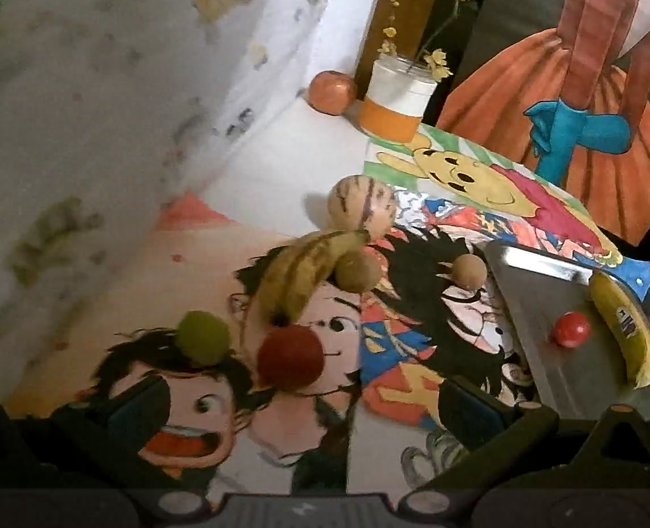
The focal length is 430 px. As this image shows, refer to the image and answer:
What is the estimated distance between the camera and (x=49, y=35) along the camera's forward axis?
7.9 cm

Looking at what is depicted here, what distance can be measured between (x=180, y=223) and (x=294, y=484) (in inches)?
7.09

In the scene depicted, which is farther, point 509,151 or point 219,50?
point 509,151

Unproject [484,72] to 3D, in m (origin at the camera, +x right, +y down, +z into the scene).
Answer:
(0.316, -0.377, 0.728)

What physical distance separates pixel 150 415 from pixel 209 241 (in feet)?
0.557

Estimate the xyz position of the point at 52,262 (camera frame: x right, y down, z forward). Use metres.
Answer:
(-0.088, -0.001, 0.117)

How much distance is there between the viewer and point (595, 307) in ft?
1.165

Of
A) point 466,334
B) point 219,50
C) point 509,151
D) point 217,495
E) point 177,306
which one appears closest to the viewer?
point 217,495

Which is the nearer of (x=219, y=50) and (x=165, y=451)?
(x=165, y=451)

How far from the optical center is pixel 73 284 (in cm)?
13.7

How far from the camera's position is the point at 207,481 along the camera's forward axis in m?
0.152

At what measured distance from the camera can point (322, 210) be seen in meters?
0.348

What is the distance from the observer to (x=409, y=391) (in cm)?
22.0

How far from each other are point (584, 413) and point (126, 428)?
284mm

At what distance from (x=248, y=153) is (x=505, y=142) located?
62.8cm

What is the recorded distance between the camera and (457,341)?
10.50 inches

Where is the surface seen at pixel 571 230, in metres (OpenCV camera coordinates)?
(0.315, -0.045, 0.474)

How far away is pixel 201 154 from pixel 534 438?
0.756 feet

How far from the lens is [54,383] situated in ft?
0.507

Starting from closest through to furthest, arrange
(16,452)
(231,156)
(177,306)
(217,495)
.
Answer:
(16,452)
(217,495)
(177,306)
(231,156)

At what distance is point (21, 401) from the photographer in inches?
5.51

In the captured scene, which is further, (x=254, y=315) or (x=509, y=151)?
(x=509, y=151)

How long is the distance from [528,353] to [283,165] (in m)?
0.269
